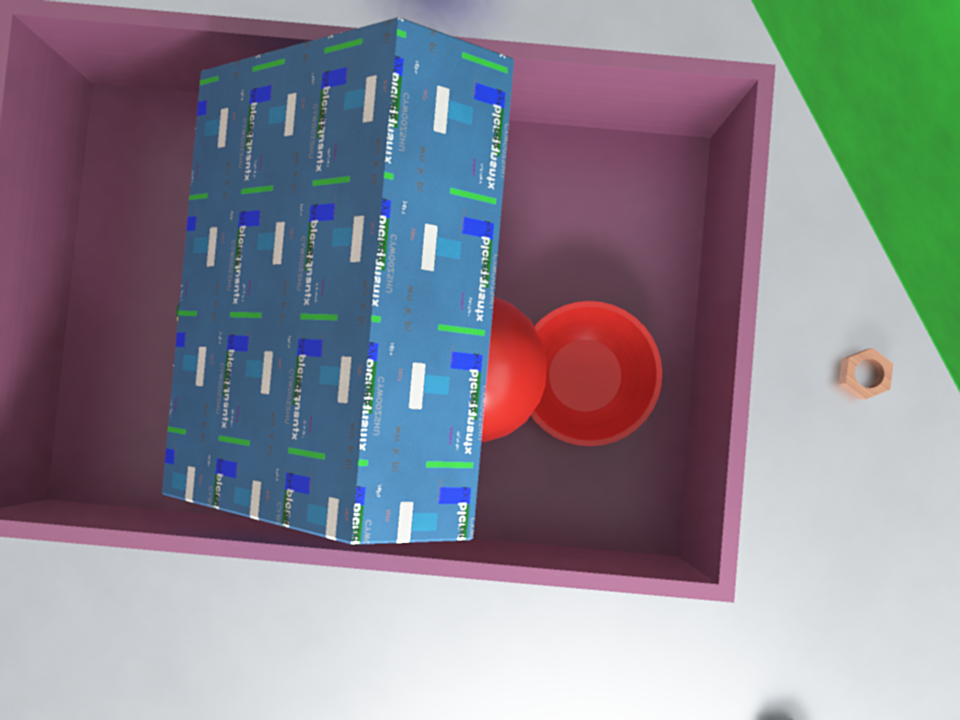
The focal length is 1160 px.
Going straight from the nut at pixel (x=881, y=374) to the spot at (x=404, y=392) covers 13 in.
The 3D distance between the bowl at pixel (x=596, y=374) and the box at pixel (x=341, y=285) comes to 10 in.
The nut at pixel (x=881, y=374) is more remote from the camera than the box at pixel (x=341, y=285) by 8 in.
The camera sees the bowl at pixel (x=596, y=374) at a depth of 26 in.
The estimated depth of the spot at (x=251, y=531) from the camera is 24 in.
